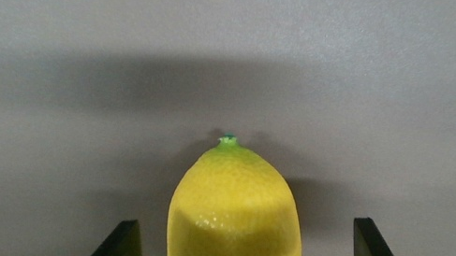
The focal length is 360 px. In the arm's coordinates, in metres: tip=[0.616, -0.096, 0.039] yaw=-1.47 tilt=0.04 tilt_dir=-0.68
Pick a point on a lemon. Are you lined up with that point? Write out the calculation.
Lemon: pixel (234, 228)
Where the gripper would land: (248, 224)
Offset right in the picture ≈ -0.005 m
Offset up in the picture ≈ 0.007 m
Picture right, in the arm's axes = (cos(yaw), sin(yaw)) = (cos(-1.47), sin(-1.47)) = (0.101, -0.995)
Picture up, in the arm's axes = (-sin(yaw), cos(yaw)) = (0.995, 0.101)
Move = offset right × picture right + offset up × picture up = -0.005 × (0.101, -0.995) + 0.007 × (0.995, 0.101) = (0.006, 0.006) m
Target = tip + move = (0.616, -0.096) + (0.006, 0.006) = (0.622, -0.090) m
Length of the move = √(0.006² + 0.006²) = 0.008 m
Lined up (within 0.02 m)? 0.008 < 0.02, so yes
